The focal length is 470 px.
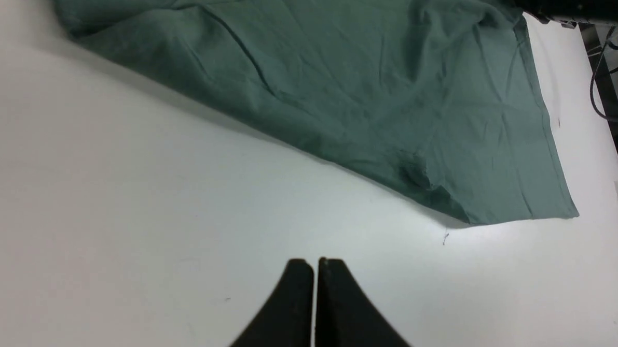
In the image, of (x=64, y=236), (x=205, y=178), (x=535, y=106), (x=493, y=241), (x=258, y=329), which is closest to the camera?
(x=258, y=329)

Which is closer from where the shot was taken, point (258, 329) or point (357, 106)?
point (258, 329)

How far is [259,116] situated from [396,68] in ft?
0.633

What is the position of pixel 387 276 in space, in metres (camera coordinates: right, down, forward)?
(0.066, 0.087, 0.396)

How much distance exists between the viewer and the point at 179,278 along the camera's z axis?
0.283 meters

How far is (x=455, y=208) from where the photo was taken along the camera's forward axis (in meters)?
0.469

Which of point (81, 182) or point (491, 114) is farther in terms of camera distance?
point (491, 114)

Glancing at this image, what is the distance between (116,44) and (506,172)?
0.449 m

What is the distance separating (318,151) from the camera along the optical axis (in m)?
0.374

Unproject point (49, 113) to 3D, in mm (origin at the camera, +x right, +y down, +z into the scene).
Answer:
(-144, -34, 262)

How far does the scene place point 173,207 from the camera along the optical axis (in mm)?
292

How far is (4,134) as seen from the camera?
9.62 inches

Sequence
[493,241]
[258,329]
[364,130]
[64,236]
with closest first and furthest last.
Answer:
[258,329] < [64,236] < [364,130] < [493,241]

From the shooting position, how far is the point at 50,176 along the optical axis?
0.830ft

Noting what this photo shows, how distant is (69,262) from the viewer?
0.247 meters

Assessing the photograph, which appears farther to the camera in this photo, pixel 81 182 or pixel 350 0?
pixel 350 0

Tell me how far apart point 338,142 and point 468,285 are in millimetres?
208

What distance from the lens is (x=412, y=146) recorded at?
1.475 ft

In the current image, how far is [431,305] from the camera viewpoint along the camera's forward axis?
420 millimetres

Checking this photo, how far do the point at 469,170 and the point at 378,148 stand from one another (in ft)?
0.457

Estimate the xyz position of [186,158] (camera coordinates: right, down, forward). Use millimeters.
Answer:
(-80, -10, 308)

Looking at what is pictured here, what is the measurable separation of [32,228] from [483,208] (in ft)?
1.375

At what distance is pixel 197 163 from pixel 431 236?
0.250 metres
